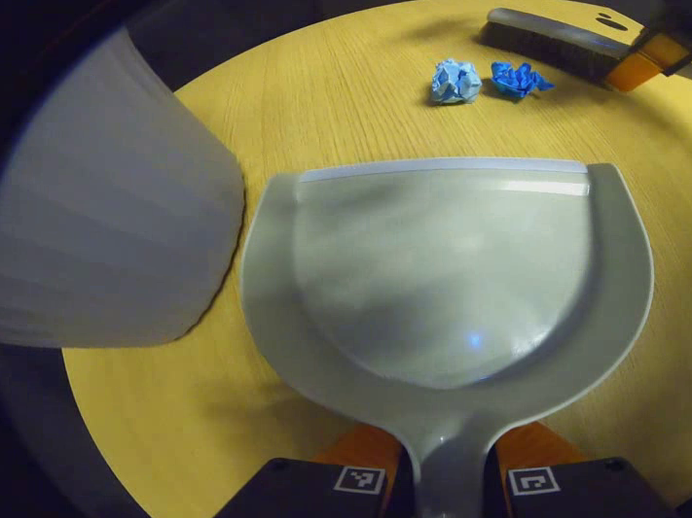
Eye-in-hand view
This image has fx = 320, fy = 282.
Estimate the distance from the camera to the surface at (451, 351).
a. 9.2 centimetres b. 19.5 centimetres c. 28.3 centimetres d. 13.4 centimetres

d. 13.4 centimetres

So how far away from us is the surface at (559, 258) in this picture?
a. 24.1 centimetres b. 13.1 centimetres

b. 13.1 centimetres

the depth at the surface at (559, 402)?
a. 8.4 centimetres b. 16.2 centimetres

a. 8.4 centimetres

